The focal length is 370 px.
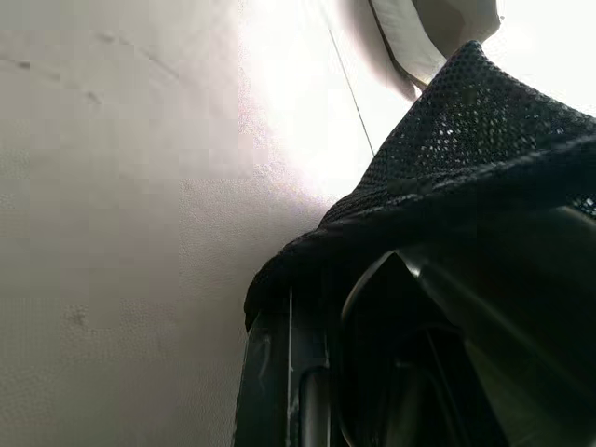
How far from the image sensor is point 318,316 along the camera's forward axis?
6.4 cm

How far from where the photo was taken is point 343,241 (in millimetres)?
65

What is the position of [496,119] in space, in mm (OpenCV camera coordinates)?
(41, -21, 74)

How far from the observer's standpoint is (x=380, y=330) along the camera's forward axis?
6.2 cm

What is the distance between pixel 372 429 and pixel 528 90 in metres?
0.070

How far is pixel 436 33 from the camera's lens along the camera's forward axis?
1.064 ft

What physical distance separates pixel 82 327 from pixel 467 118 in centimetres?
8.9

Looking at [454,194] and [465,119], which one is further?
[465,119]

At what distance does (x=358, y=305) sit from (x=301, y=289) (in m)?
0.011

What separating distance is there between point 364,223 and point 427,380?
27mm

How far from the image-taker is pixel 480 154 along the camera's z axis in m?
0.074

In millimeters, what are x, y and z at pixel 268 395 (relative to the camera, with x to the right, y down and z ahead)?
(-4, 25, 55)

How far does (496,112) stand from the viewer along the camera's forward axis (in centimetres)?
7.5

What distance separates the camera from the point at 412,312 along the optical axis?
0.202 feet

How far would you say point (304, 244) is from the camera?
70mm

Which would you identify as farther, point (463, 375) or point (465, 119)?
point (465, 119)

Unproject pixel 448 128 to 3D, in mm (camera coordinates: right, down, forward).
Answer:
(35, -22, 83)

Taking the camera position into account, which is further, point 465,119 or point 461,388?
point 465,119

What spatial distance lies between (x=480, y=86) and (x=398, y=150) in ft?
0.075

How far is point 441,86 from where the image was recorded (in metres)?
0.090
